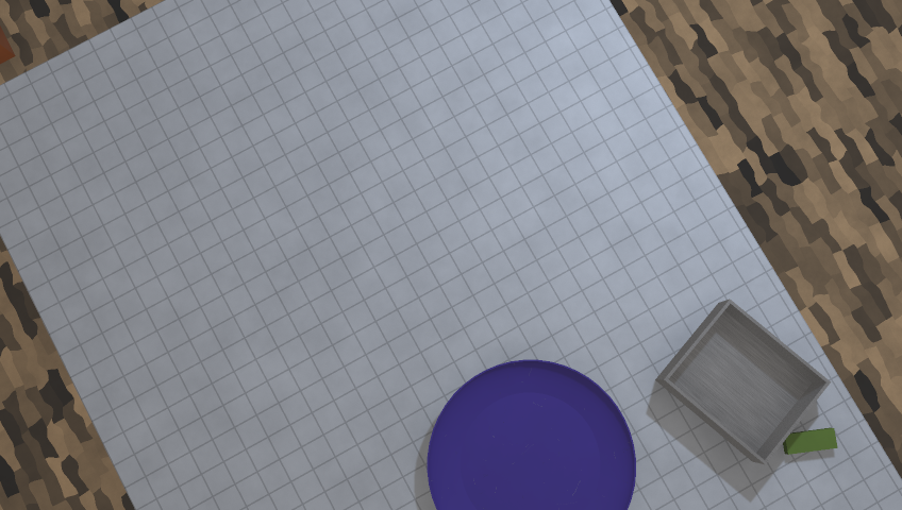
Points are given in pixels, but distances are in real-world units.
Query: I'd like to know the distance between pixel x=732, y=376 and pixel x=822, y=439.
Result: 0.128m
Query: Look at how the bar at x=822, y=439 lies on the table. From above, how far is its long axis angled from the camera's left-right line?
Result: 7°
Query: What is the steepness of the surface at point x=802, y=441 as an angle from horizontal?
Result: 0°
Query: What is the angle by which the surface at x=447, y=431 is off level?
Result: 25°
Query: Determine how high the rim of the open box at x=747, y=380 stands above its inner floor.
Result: 0.045m
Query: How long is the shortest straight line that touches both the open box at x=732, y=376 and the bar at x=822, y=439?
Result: 0.007m
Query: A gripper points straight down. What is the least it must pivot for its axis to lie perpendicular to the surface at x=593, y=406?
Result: 22°
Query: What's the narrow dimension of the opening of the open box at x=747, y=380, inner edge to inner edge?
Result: 0.118m
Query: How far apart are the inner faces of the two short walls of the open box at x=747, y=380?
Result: 0.143m
